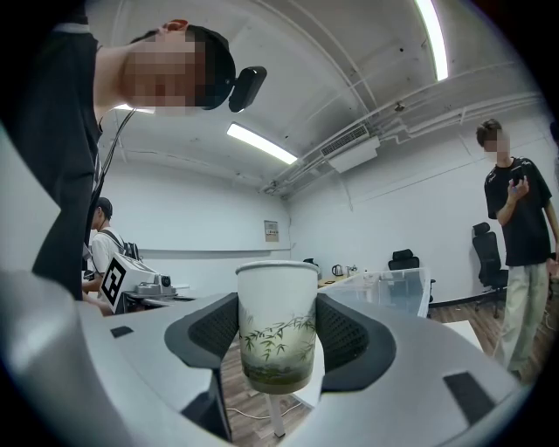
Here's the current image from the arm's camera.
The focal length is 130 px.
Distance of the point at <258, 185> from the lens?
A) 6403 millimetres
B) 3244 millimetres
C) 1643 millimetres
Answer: B
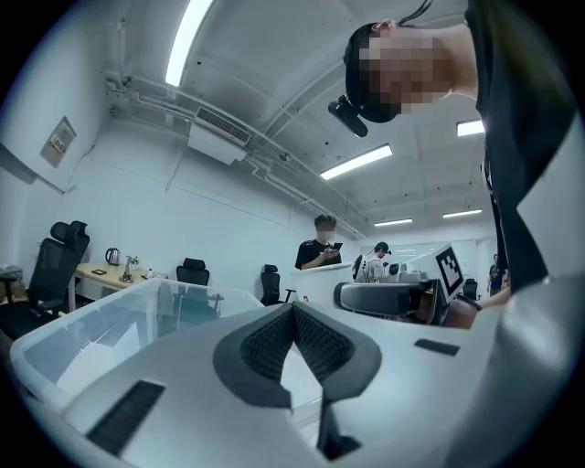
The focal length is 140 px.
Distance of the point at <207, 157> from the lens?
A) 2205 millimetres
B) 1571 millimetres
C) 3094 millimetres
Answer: A
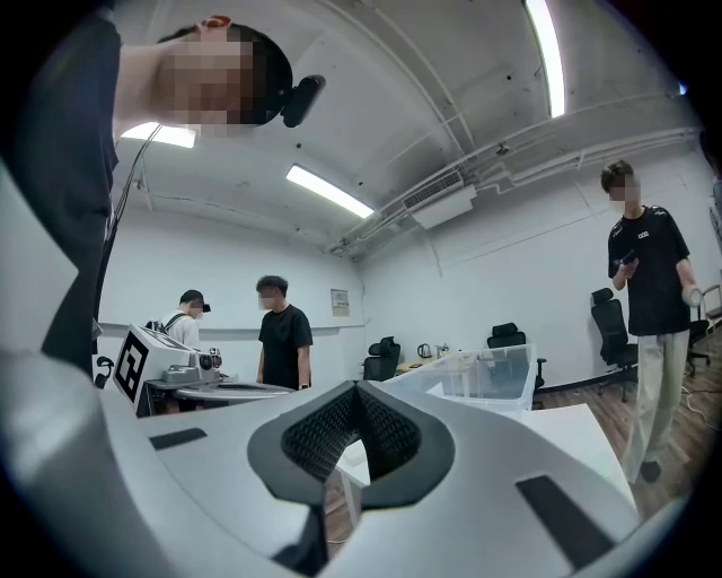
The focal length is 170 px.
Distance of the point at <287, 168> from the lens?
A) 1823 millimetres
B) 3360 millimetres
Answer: A
